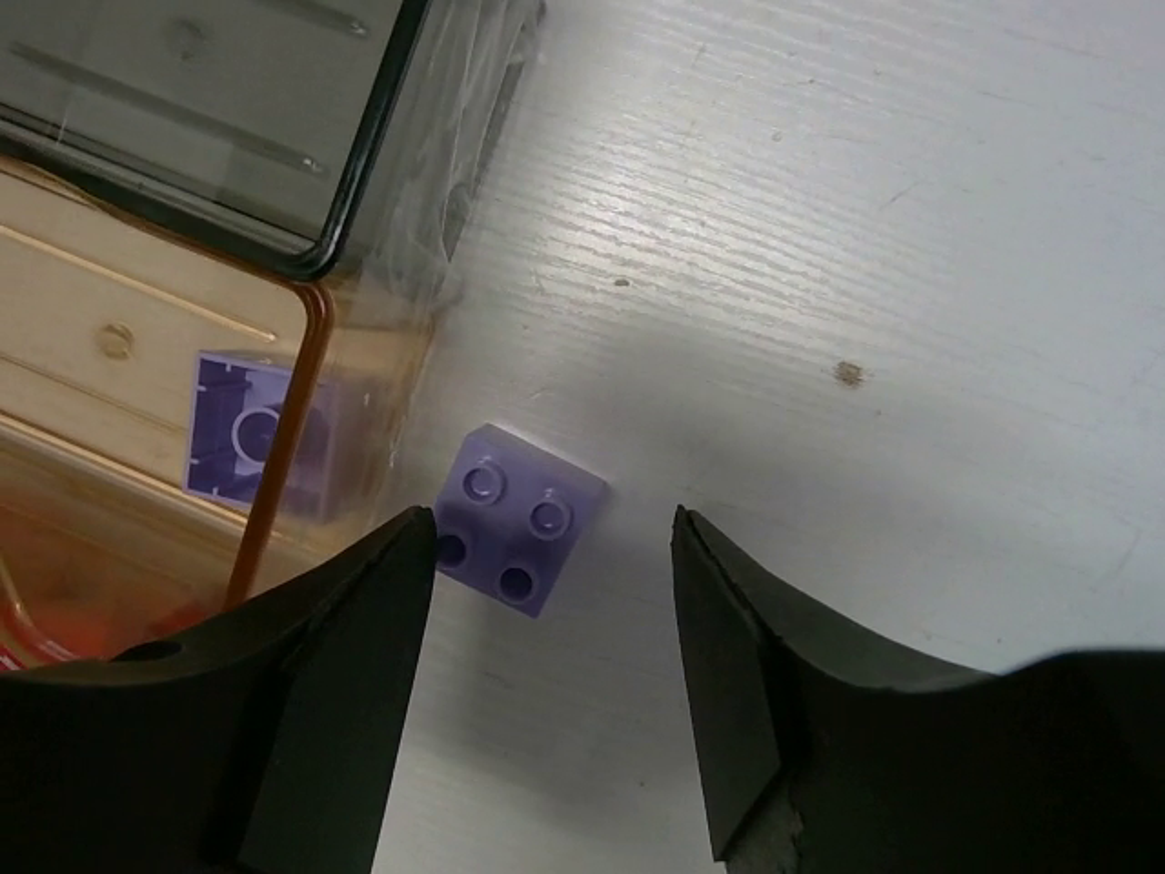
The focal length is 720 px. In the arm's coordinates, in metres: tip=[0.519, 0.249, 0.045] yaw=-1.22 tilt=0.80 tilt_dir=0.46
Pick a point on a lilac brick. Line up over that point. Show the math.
Lilac brick: at (516, 505)
Going straight down, the gripper lands at: (554, 524)
Offset right in the picture: about -0.009 m
Offset up in the picture: about 0.003 m
Picture right, in the arm's axes = (cos(yaw), sin(yaw)) = (cos(-1.22), sin(-1.22)) = (0.344, -0.939)
Picture up, in the arm's axes = (-sin(yaw), cos(yaw)) = (0.939, 0.344)
Move = offset right * picture right + offset up * picture up = -0.009 * (0.344, -0.939) + 0.003 * (0.939, 0.344) = (0.000, 0.009) m
Target = tip + move = (0.519, 0.249) + (0.000, 0.009) = (0.519, 0.258) m
Distance to move = sqrt(0.000^2 + 0.009^2) = 0.009 m
Lined up already (within 0.02 m)? 0.009 < 0.02, so yes
